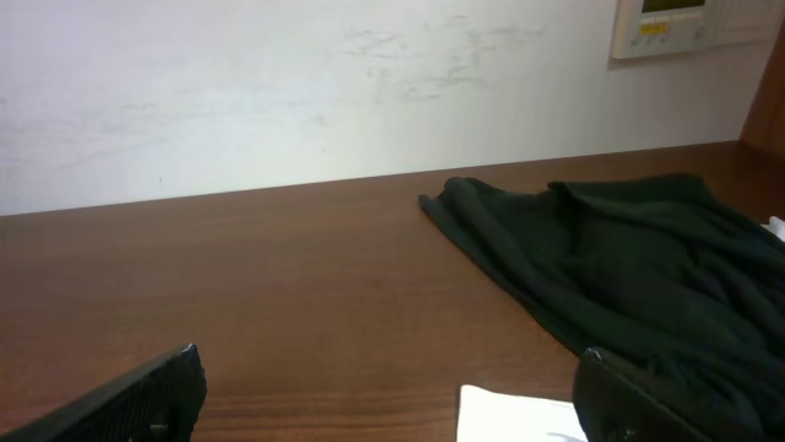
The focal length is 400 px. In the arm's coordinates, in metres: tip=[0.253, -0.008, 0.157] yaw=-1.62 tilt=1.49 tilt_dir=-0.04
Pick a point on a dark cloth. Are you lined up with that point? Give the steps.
Dark cloth: pixel (642, 270)
Where the gripper would land, going straight down: below the image
Error right in the image: about 0.182 m
Error up in the image: about 0.181 m
Image right, in the arm's axes = (cos(yaw), sin(yaw)) = (cos(-1.62), sin(-1.62)) = (-0.049, -0.999)
Image up, in the arm's axes = (-sin(yaw), cos(yaw)) = (0.999, -0.049)
Move = error right * image right + error up * image up = 0.182 * (-0.049, -0.999) + 0.181 * (0.999, -0.049) = (0.172, -0.191) m
New position = tip + move = (0.253, -0.008) + (0.172, -0.191) = (0.425, -0.199) m
Distance to move = sqrt(0.172^2 + (-0.191)^2) = 0.257 m
Lined up (within 0.02 m)? 0.257 >= 0.02, so no
